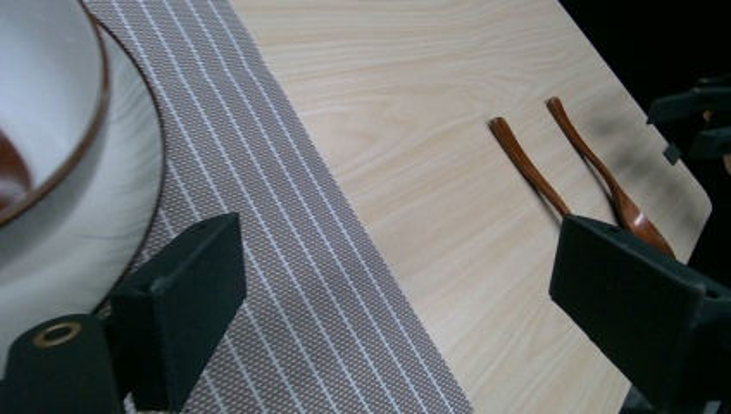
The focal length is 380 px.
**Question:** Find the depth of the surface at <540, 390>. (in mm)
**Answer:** I'd say 222 mm.

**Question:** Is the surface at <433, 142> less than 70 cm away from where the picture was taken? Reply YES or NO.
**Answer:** YES.

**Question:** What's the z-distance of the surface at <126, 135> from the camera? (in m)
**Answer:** It's 0.123 m away.

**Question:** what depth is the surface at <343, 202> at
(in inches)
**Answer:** Around 8.4 in.

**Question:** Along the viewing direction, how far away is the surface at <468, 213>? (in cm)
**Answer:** 25.6 cm or so.

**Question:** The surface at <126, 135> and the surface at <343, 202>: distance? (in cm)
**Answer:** About 11.4 cm.

